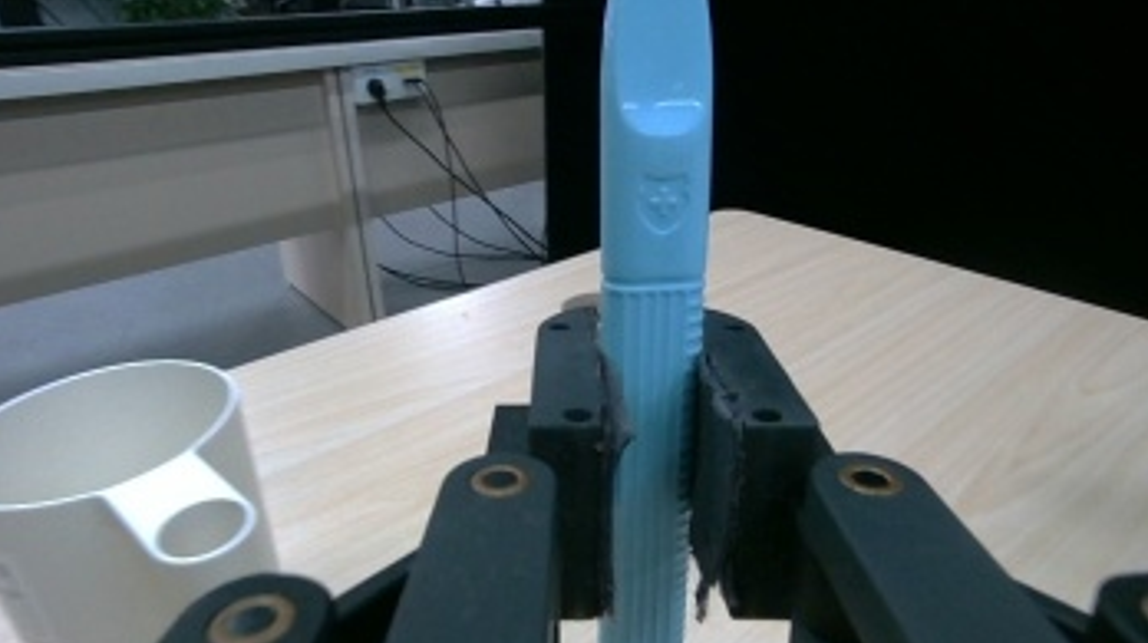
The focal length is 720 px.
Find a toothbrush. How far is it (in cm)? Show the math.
Location: (654, 84)
Edges: (600, 316), (699, 316)
Apparent size = 699 - 600 = 99 px
Real size ≈ 1.2 cm
Depth = focal length × real size / apparent size = 720 × 1.2 / 99 = 8.7 cm
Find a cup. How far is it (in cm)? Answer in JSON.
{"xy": [70, 552], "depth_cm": 18.0}
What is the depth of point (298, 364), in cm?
43.6
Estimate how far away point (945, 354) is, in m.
0.43
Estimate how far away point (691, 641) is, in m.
0.25
